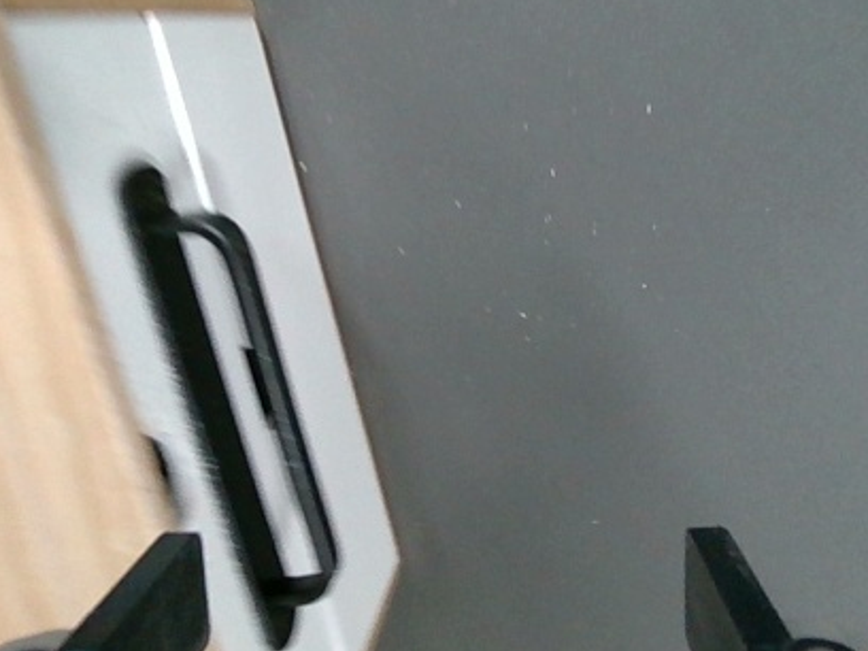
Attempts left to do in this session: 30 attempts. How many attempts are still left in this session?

There are 30 attempts left in this session.

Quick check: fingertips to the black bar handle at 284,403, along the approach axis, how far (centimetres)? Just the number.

15.3

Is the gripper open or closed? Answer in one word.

Open

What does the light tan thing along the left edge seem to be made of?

It seems to be made of wood.

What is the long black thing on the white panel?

A bar handle

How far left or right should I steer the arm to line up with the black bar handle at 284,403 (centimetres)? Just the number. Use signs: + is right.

-7.3

